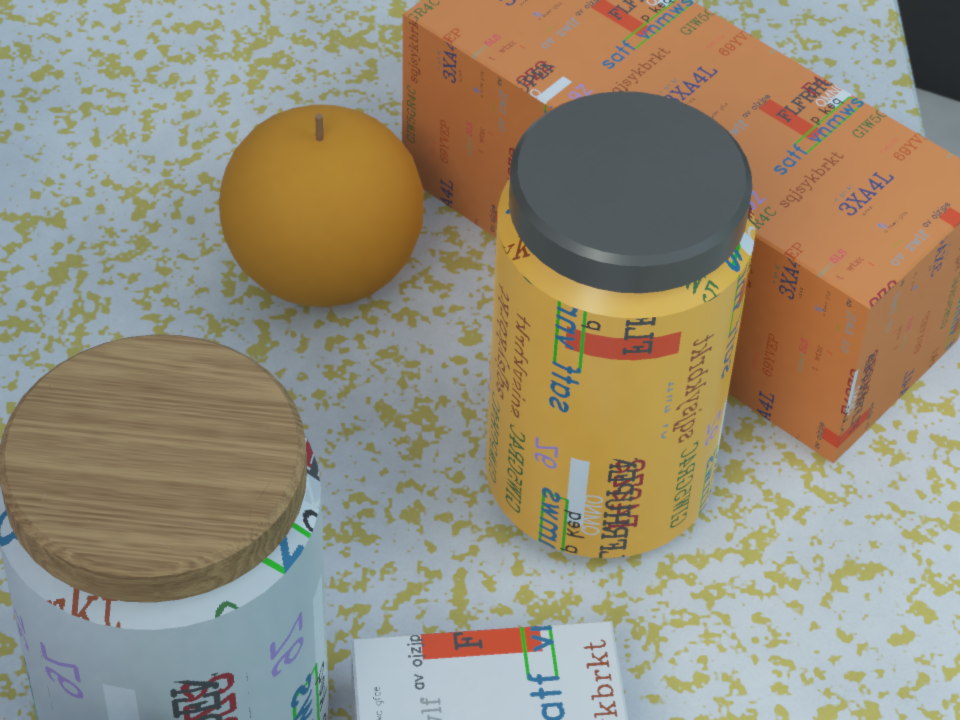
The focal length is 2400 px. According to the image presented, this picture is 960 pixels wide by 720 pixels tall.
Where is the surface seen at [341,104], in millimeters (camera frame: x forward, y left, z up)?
(875, 51, 93)

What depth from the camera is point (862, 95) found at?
0.89 meters

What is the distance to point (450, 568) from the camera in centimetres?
74.6

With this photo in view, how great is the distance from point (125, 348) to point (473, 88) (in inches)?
8.14

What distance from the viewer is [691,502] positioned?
0.74 metres

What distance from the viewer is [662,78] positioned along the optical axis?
30.56 inches

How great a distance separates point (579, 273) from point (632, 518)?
107 millimetres

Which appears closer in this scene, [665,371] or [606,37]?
[665,371]

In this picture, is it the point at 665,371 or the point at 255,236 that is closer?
the point at 665,371

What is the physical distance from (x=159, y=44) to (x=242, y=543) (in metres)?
0.35

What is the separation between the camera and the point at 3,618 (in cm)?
72.9

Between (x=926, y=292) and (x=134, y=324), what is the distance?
26.2cm

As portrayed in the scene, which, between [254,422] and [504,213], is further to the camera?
[504,213]

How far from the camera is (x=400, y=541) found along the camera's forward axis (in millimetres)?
752

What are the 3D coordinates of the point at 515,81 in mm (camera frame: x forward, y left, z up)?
(773, -11, 90)

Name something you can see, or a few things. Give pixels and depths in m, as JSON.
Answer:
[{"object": "box", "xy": [806, 144], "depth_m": 0.759}]

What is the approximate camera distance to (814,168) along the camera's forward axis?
75.2cm

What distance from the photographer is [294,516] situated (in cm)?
60.6
